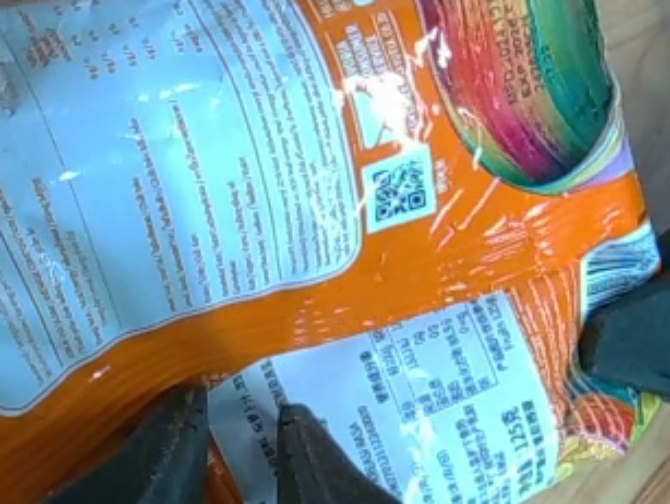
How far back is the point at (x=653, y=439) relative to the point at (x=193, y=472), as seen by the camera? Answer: 145 millimeters
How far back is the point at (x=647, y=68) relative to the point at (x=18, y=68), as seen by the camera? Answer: 156 millimeters
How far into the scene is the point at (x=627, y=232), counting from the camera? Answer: 171 millimeters
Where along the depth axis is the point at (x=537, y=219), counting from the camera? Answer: 158 millimeters
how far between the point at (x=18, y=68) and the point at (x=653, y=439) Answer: 222 millimeters
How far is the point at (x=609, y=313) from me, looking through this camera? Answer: 174 millimeters
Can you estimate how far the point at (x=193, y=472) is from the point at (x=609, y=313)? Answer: 93 millimeters
